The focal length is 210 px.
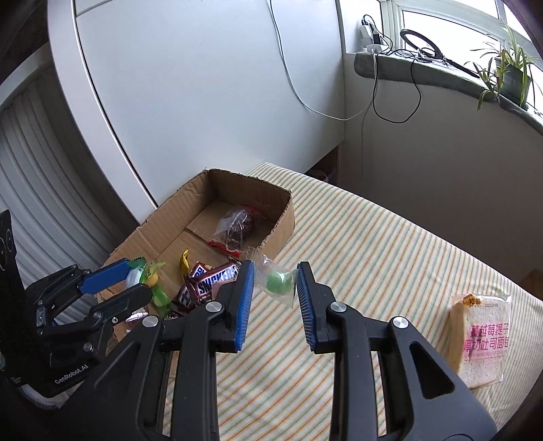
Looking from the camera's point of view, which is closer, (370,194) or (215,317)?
(215,317)

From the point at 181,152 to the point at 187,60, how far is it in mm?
144

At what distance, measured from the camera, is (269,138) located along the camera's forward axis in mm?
418

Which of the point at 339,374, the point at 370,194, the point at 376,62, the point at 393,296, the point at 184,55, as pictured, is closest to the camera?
the point at 339,374

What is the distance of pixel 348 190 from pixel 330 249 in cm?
58.7

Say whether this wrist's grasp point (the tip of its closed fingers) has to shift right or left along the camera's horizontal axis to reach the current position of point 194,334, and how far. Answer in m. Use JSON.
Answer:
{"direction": "left", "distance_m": 0.029}

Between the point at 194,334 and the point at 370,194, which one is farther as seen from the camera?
the point at 370,194

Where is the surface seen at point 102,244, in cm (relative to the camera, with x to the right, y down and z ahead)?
(-36.8, 6.5, 33.9)

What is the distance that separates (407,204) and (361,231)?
0.485 meters

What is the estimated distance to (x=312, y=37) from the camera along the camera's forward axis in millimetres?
352

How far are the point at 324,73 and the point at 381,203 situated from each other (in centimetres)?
48.4

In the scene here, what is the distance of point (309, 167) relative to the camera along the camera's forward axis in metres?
0.578

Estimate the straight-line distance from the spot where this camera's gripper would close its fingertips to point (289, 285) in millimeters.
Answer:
13

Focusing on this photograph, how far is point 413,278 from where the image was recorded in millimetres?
198

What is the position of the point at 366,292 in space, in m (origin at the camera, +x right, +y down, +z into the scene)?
(0.103, 0.086, 0.203)

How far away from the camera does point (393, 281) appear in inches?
8.00

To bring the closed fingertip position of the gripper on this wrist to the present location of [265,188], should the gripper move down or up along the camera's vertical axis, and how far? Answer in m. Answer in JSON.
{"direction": "up", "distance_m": 0.070}

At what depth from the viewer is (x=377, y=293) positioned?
199 mm

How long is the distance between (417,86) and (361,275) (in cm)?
51.0

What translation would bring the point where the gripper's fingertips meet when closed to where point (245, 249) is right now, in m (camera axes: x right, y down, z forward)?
(-0.036, 0.008, 0.136)

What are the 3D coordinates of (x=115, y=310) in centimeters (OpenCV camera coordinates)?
(-10.2, 6.3, 9.6)

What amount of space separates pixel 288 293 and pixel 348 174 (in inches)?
27.21

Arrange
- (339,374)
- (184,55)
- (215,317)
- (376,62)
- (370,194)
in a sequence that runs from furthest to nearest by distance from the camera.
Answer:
1. (370,194)
2. (376,62)
3. (184,55)
4. (215,317)
5. (339,374)

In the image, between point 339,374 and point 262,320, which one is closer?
point 339,374

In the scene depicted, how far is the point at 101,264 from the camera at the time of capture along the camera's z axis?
0.350 meters

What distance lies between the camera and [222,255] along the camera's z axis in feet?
0.870

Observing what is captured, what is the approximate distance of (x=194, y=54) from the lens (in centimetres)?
22.1
